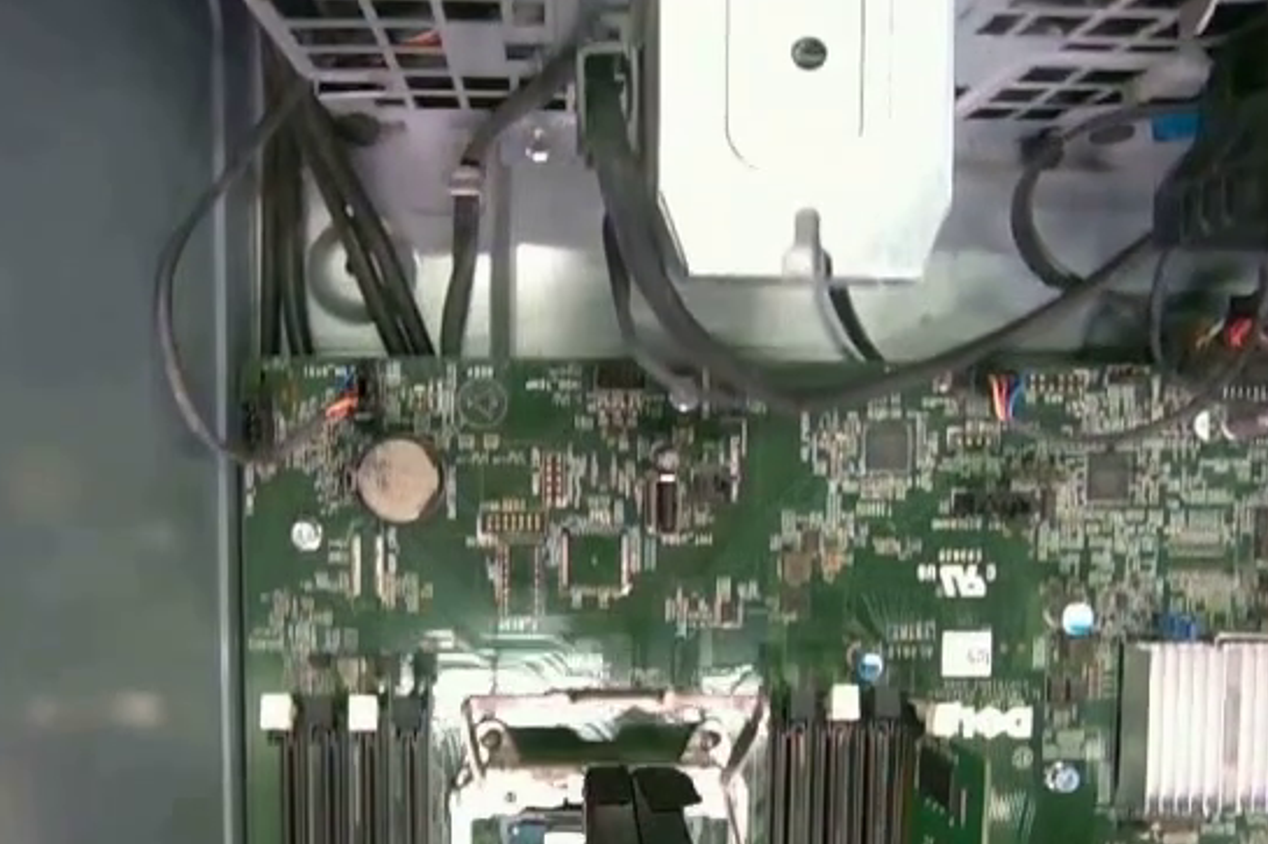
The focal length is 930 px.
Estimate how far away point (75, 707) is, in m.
0.156
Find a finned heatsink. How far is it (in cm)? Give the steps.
Location: (1215, 717)
Endpoints: (1217, 645), (1217, 812)
Size in pixels = 812 − 645 = 167 px
Actual size ≈ 4.3 cm
Distance from the camera = focal length × actual size ÷ size in pixels = 930 × 4.3 ÷ 167 = 23.9 cm
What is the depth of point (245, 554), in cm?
23.1
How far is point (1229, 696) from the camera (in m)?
0.230
